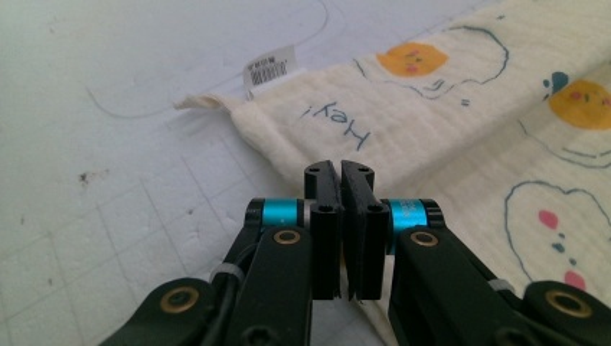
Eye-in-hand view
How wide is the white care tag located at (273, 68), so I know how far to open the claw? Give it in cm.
1.8 cm
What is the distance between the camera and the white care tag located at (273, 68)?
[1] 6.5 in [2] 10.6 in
1
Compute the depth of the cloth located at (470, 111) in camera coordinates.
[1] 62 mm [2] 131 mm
2
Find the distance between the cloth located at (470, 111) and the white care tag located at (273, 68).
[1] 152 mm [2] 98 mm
2
